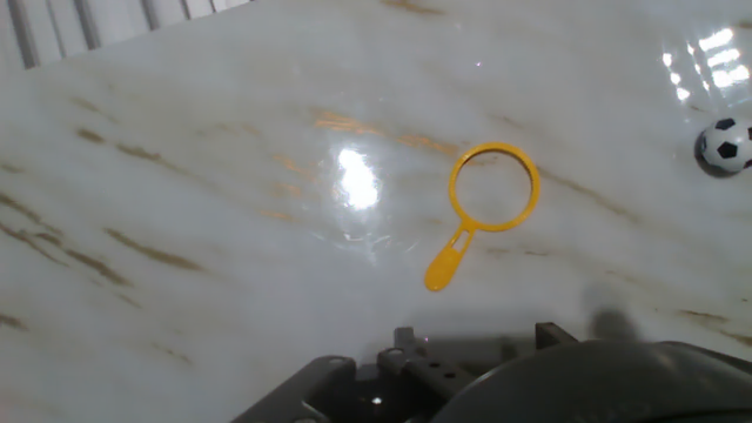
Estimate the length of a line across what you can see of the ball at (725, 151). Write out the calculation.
Real size ≈ 3.3 cm
Endpoints: (725, 119), (725, 170)
Size in pixels = 170 − 119 = 51 px
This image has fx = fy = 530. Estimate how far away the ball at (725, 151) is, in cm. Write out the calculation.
Depth = focal length × real size / size in pixels = 530 × 3.3 / 51 = 34.3 cm
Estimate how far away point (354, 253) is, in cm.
35.6
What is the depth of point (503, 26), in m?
0.366
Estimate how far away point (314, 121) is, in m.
0.362
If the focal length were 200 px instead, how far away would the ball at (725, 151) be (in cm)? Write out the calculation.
Depth = focal length × real size / size in pixels = 200 × 3.3 / 51 = 12.9 cm
